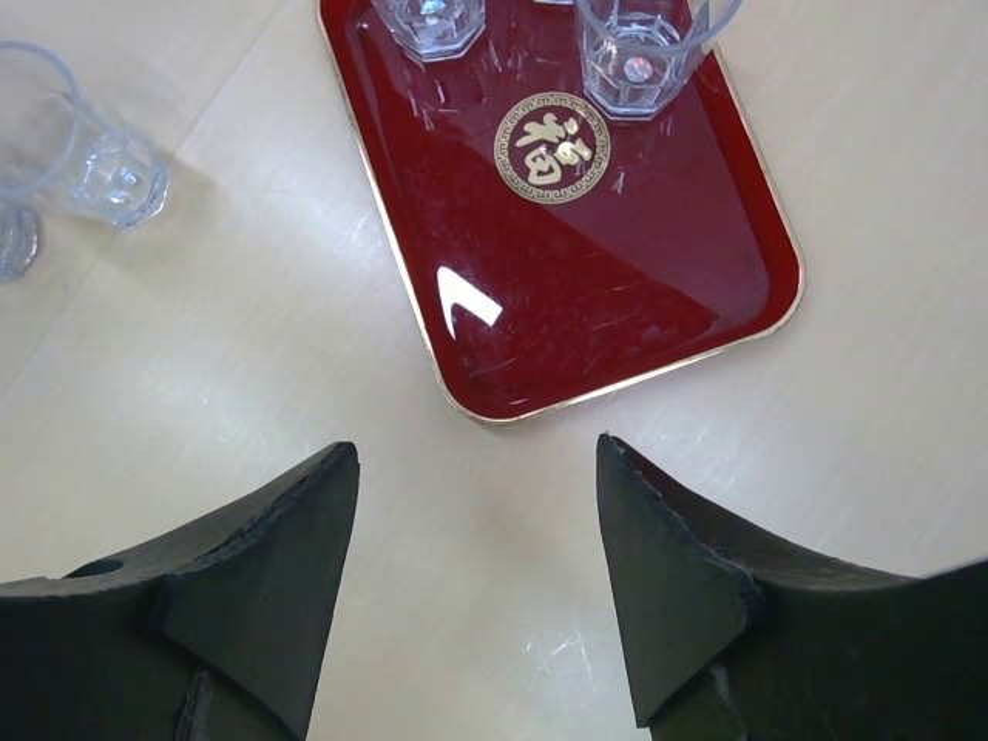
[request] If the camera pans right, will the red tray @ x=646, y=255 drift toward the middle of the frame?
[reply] yes
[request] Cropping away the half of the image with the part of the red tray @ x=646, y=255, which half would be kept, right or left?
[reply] left
